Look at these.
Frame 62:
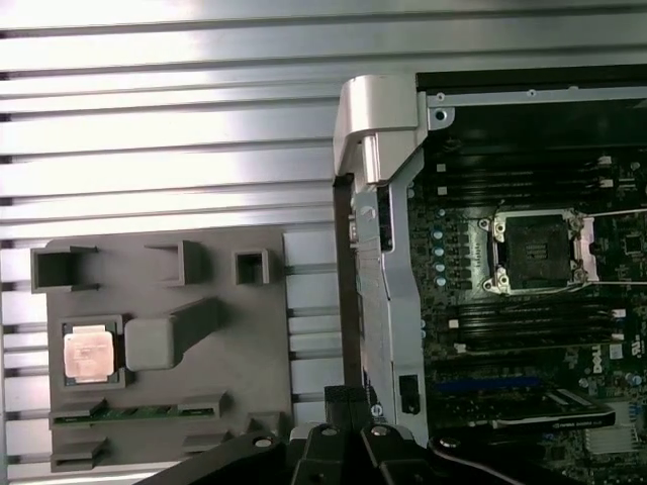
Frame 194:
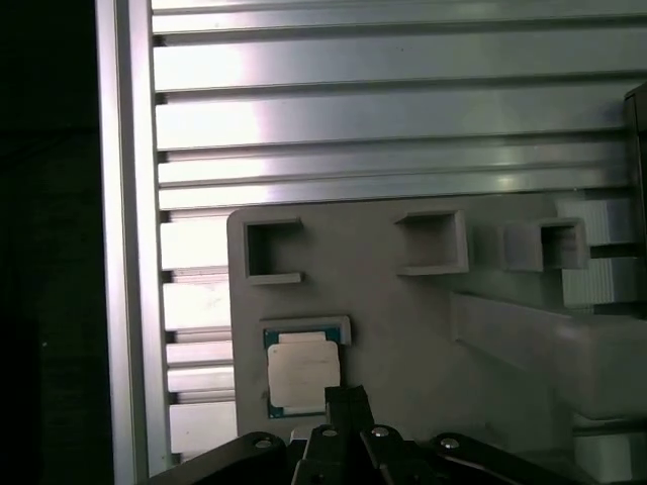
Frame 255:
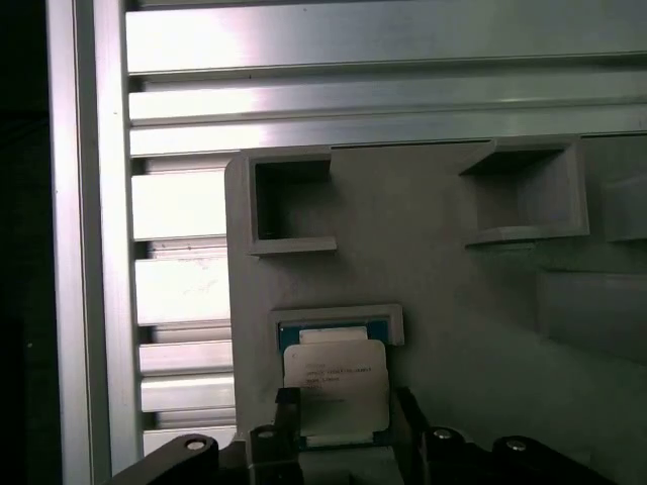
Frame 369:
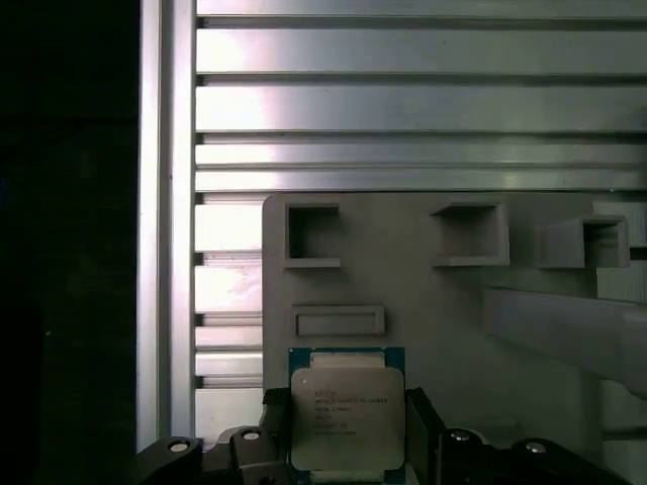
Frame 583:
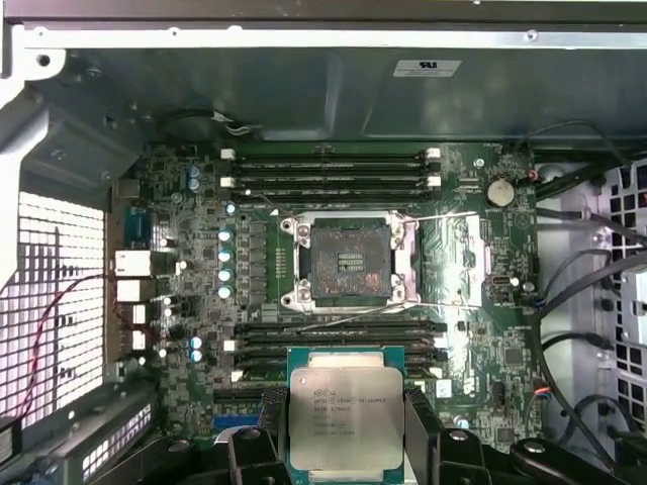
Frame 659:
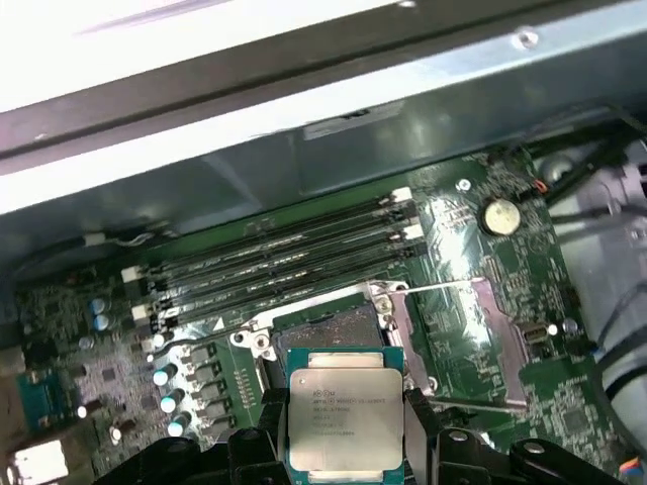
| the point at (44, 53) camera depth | 7.5 centimetres |
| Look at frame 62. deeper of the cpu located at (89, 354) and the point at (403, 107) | the cpu located at (89, 354) |
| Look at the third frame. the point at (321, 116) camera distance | 19.2 centimetres |
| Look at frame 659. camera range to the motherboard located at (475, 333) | 22.7 centimetres |
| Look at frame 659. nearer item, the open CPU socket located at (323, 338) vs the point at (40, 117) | the point at (40, 117) |
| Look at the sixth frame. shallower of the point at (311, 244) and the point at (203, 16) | the point at (203, 16) |
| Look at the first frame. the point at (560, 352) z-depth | 36.0 centimetres |
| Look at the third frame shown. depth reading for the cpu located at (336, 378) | 16.6 centimetres |
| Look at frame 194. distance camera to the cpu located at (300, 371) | 24.1 centimetres |
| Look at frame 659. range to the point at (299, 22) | 7.6 centimetres |
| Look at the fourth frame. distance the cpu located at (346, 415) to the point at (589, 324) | 10.1 centimetres |
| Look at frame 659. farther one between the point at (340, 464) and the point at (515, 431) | the point at (515, 431) |
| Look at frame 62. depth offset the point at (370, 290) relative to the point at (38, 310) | -9.7 centimetres |
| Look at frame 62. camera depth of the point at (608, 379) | 36.0 centimetres |
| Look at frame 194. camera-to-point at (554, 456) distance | 25.9 centimetres |
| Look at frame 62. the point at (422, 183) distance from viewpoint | 35.9 centimetres |
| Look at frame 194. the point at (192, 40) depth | 27.1 centimetres |
